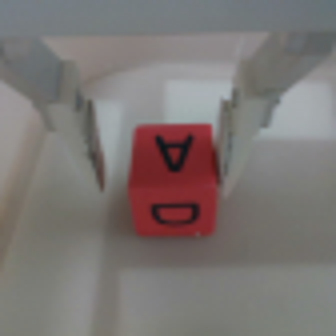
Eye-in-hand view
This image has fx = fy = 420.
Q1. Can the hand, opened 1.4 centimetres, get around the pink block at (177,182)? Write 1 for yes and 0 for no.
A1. 0

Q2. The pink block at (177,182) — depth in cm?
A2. 16.6 centimetres

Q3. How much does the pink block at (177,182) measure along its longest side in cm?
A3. 4.7 centimetres

